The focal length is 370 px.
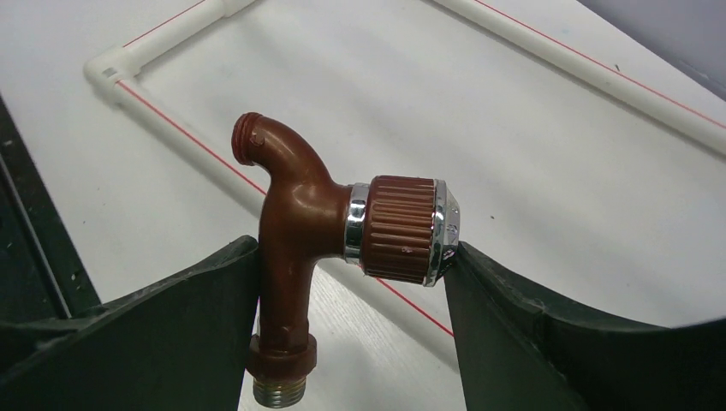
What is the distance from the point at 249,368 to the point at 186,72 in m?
0.388

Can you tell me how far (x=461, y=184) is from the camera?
1.241ft

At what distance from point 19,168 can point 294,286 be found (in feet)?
1.237

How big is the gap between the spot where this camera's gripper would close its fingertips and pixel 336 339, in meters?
0.177

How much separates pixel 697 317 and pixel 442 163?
271mm

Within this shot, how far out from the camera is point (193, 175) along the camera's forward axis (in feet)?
1.173

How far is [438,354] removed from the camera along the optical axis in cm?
30.0

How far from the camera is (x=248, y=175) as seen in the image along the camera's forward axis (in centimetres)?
35.7

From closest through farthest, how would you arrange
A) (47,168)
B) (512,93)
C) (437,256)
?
1. (437,256)
2. (47,168)
3. (512,93)

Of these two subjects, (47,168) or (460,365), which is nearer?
(460,365)

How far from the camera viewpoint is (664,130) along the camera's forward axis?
0.436m

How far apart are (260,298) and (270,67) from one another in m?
0.363

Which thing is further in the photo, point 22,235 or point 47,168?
point 47,168

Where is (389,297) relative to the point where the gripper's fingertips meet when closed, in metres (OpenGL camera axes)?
(0.027, -0.062, -0.167)

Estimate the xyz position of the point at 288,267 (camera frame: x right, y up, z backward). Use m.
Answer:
(-0.025, -0.022, -0.130)

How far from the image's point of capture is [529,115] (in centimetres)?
43.0

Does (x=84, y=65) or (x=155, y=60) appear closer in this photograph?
(x=84, y=65)

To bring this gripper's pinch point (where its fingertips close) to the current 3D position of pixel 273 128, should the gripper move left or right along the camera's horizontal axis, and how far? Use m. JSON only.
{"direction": "left", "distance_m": 0.029}

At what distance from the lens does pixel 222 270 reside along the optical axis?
0.105 m

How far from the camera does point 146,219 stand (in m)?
0.334

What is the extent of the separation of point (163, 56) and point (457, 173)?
360mm

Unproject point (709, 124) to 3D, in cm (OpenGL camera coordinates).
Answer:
(40.1, 9.1, -42.0)

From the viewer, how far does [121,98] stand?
0.367 meters

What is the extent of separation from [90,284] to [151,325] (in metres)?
0.304

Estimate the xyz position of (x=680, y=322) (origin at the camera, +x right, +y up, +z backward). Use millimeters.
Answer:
(289, -107, -329)

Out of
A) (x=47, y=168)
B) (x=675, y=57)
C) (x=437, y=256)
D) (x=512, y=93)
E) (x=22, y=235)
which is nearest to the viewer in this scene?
(x=437, y=256)

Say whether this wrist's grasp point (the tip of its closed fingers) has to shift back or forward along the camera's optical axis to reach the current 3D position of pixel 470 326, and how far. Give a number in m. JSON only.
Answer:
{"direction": "back", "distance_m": 0.035}
